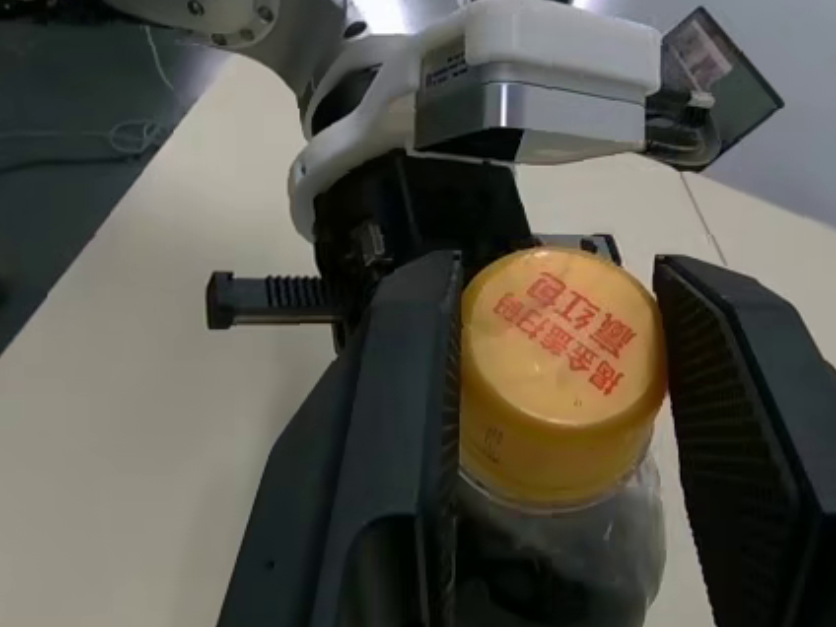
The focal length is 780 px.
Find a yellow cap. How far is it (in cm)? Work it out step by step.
Position in the image: (560, 330)
Edges: (563, 249), (563, 501)
Size in the image = 501 - 249 = 252 px
True size ~ 3.1 cm
Depth = focal length * true size / size in the image = 780 * 3.1 / 252 = 9.6 cm
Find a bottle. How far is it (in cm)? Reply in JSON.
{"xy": [531, 444], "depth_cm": 8.7}
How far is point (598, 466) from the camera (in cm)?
9.0
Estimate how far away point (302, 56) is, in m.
0.246
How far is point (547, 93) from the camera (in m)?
0.128
